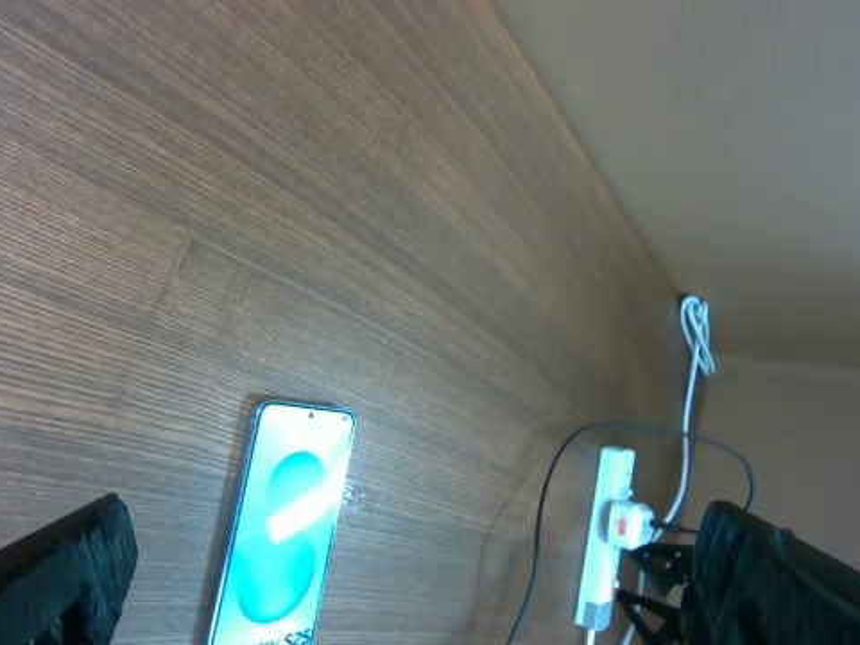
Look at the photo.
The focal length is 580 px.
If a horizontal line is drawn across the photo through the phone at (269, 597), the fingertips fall above it.
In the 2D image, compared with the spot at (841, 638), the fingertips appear higher.
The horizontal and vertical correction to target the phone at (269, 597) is 8.3 centimetres left and 20.0 centimetres down.
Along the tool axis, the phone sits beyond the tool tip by 14.6 centimetres.
